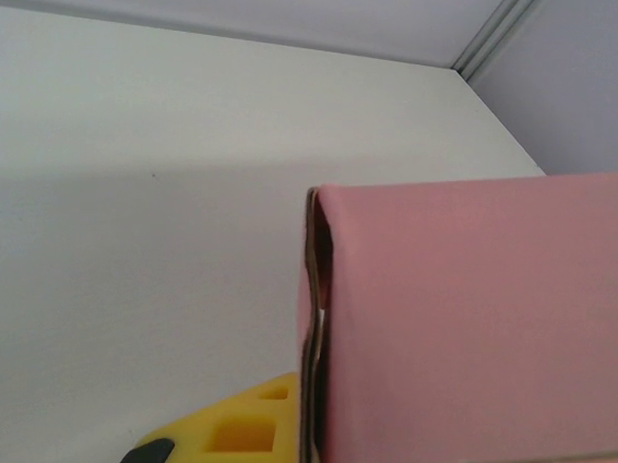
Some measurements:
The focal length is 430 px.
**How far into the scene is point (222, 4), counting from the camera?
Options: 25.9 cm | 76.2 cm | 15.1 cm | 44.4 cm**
44.4 cm

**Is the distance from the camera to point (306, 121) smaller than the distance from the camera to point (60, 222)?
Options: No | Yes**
No

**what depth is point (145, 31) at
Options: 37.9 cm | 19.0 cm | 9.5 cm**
37.9 cm

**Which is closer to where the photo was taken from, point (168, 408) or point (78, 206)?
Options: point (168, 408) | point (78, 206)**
point (168, 408)

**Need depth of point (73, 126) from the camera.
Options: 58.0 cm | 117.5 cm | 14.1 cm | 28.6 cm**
28.6 cm

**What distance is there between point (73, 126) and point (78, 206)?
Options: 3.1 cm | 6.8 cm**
6.8 cm

